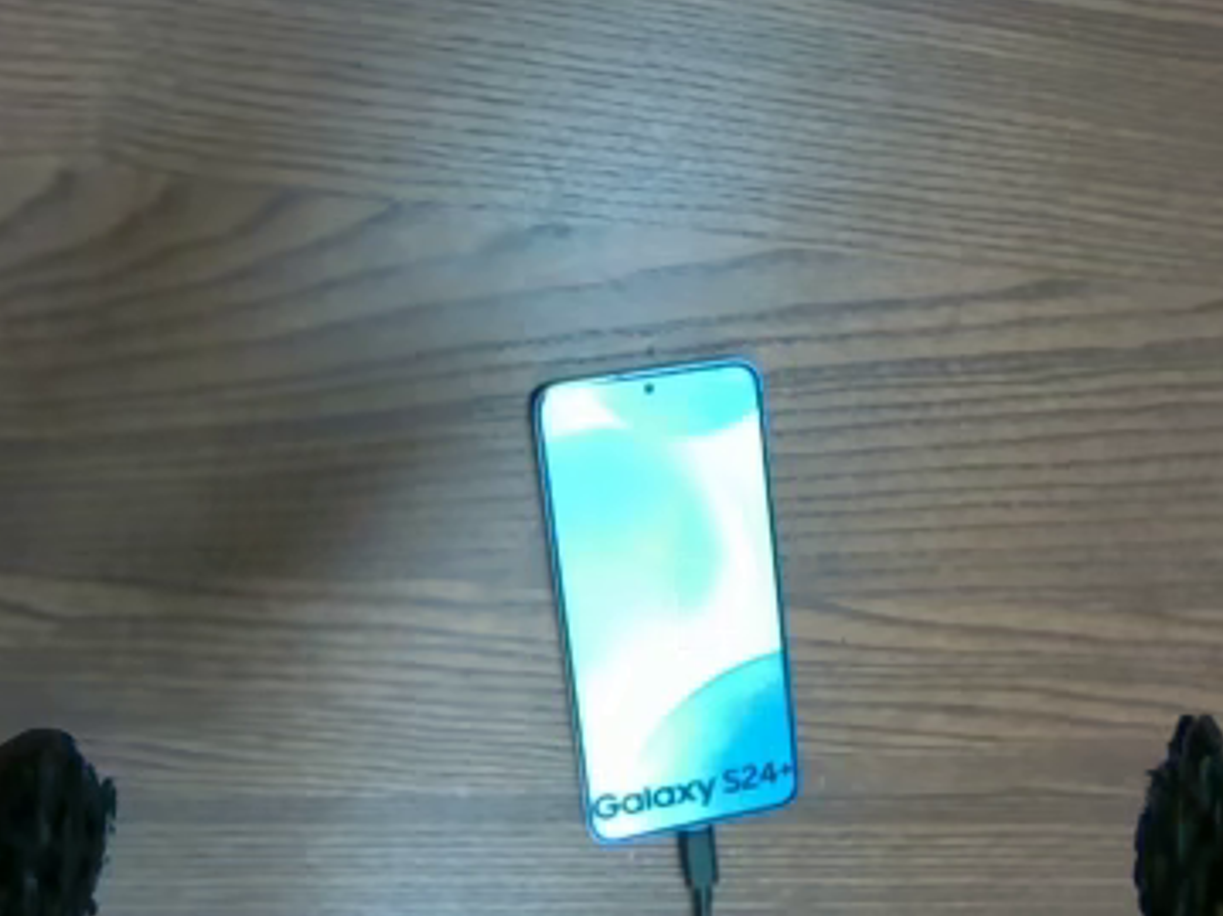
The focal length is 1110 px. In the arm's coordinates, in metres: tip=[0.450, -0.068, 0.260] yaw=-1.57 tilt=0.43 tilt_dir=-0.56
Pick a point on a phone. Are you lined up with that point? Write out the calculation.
Phone: pixel (652, 451)
Spot straight below the gripper: (431, 431)
Gap right in the picture ~ 0.070 m
Gap up in the picture ~ -0.006 m
Picture right, in the arm's axes = (cos(yaw), sin(yaw)) = (cos(-1.57), sin(-1.57)) = (0.001, -1.000)
Picture up, in the arm's axes = (-sin(yaw), cos(yaw)) = (1.000, 0.001)
Move = gap right * picture right + gap up * picture up = 0.070 * (0.001, -1.000) + (-0.006) * (1.000, 0.001) = (-0.006, -0.070) m
Target = tip + move = (0.450, -0.068) + (-0.006, -0.070) = (0.444, -0.138) m
Length of the move = sqrt((-0.006)**2 + (-0.070)**2) = 0.070 m
Lined up (within 0.02 m)? 0.070 >= 0.02, so no
